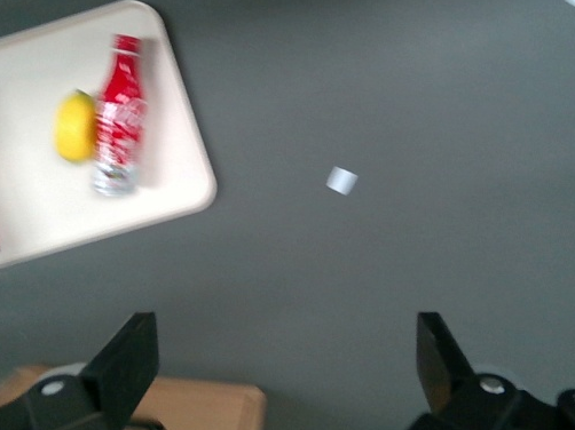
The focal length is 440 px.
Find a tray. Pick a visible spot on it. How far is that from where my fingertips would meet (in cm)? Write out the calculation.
Where the fingertips would meet: pixel (282, 321), depth ~ 15.5 cm
Tray: pixel (179, 194), depth ~ 56.9 cm
Ahead = object depth - fingertip depth = 56.9 - 15.5 = 41.4 cm
Right of the fingertips ~ -15.8 cm
Down from the fingertips ~ -2.1 cm
Total distance = sqrt(ahead**2 + right**2 + down**2) = sqrt(41.4**2 + (-15.8)**2 + (-2.1)**2) = 44.4 cm
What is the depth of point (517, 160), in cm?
57.3
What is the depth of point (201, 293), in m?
0.590
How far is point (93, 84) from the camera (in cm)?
54.7
